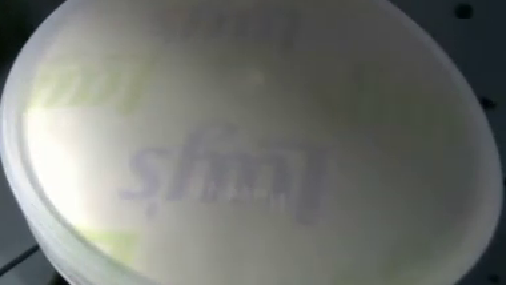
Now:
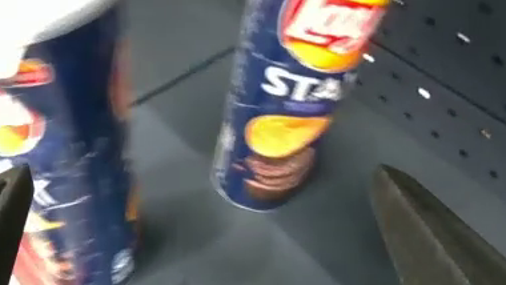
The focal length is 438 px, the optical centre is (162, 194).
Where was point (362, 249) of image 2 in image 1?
out of view
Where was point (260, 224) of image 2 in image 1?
out of view
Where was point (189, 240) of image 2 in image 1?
out of view
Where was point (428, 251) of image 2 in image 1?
on the gripper
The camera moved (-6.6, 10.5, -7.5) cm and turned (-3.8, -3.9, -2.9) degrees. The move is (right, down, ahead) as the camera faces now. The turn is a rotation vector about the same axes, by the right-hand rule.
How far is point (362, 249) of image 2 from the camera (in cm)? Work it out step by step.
Match in image 1: out of view, so can't triangulate
Depth by eye ≈ 30.4 cm
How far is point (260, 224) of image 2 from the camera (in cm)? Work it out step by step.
Match in image 1: out of view, so can't triangulate
Depth by eye ≈ 31.5 cm
